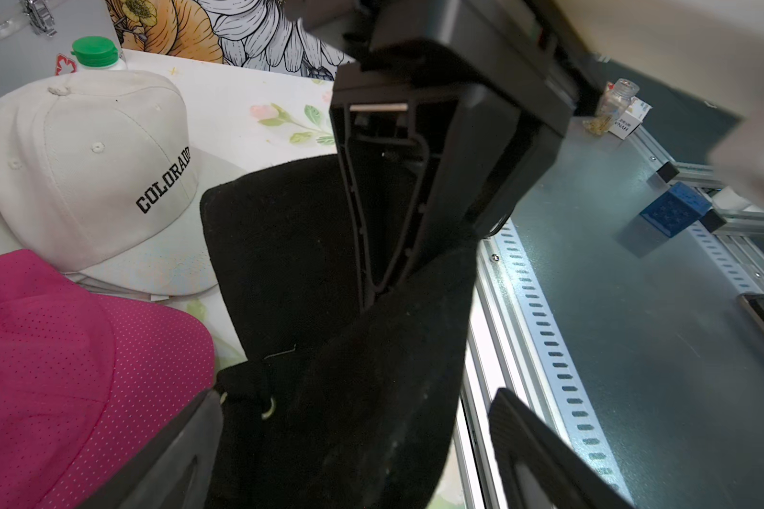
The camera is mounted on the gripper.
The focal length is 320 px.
Operator: Turned upside down by a half turn, would the image show the hot pink cap near (x=34, y=370) in its right half?
Robot: Yes.
Operator: If the hot pink cap near (x=34, y=370) were slid sideways to the nearer side edge of the photo, which edge would it reach, left or right?
Robot: Left.
